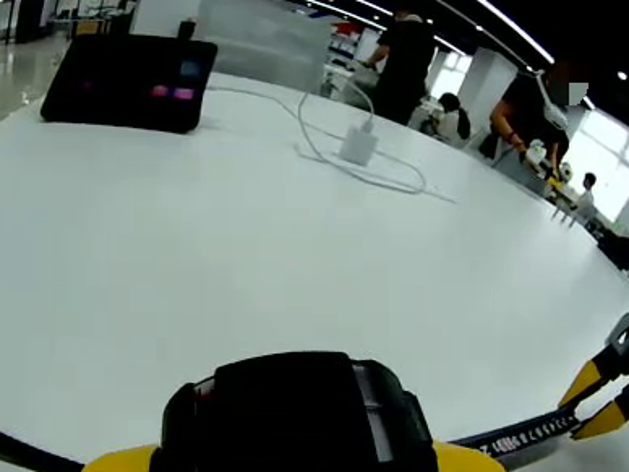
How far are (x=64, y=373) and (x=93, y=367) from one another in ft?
0.054

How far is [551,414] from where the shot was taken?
0.181 metres

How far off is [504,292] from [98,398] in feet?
1.331

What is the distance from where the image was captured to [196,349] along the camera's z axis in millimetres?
168

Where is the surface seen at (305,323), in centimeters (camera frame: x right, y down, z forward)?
(-0.6, 5.5, 21.2)

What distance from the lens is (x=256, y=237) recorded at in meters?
0.272

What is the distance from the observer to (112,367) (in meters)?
0.139

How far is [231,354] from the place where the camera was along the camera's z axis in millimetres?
173

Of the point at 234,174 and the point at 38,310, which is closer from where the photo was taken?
the point at 38,310

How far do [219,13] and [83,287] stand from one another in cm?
102.9

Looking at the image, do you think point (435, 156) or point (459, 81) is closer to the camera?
point (435, 156)

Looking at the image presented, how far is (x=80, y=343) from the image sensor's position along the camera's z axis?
142 mm

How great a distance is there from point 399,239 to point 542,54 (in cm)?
557.9

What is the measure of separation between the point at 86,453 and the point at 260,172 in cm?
32.6

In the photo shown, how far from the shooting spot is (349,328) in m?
0.222

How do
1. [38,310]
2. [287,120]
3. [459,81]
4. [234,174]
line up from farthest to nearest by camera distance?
[459,81], [287,120], [234,174], [38,310]

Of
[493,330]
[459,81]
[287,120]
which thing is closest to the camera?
[493,330]

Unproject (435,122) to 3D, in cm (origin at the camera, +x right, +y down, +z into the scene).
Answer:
(118.8, -115.9, 314.9)

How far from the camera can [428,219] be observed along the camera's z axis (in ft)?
1.464

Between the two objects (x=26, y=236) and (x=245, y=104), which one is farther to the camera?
(x=245, y=104)

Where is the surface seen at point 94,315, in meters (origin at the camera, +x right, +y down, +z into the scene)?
(-0.122, 0.040, 0.159)

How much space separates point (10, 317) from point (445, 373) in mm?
283

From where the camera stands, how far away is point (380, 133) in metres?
0.835
